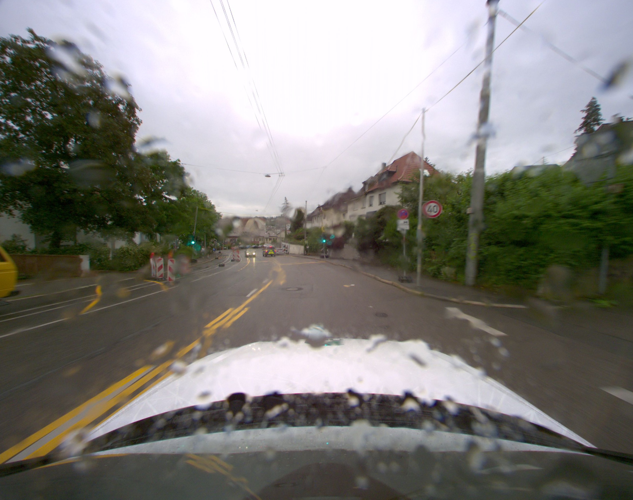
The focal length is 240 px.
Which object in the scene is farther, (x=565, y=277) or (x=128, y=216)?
(x=128, y=216)

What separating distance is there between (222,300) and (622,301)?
32.6 feet

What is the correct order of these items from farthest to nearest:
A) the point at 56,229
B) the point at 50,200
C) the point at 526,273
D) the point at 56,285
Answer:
the point at 56,229 → the point at 50,200 → the point at 56,285 → the point at 526,273

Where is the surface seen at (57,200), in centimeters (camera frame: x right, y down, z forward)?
(-1778, -324, 1599)

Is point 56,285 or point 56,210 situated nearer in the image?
point 56,285

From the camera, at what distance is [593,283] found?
600 centimetres

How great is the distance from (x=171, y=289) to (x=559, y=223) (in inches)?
494

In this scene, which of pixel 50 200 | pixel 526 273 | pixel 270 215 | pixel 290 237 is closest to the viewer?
pixel 526 273

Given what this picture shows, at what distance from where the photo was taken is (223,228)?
181 ft

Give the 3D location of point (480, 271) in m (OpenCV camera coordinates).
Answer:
(5.48, 0.79, 8.12)

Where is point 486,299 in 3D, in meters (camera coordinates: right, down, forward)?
(4.24, 1.29, 6.09)

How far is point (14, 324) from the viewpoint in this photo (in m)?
5.16

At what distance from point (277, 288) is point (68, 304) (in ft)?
20.7

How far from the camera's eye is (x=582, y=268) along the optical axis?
5.86 m

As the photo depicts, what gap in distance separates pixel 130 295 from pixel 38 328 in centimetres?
360

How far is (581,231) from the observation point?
5611 millimetres

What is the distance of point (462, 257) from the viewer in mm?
9120

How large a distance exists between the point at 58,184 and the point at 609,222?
28.4m

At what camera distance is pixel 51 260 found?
12669 millimetres

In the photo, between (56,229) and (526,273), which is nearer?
(526,273)

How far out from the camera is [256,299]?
23.8ft

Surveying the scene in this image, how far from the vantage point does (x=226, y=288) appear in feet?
30.7

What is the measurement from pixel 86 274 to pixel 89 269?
32cm
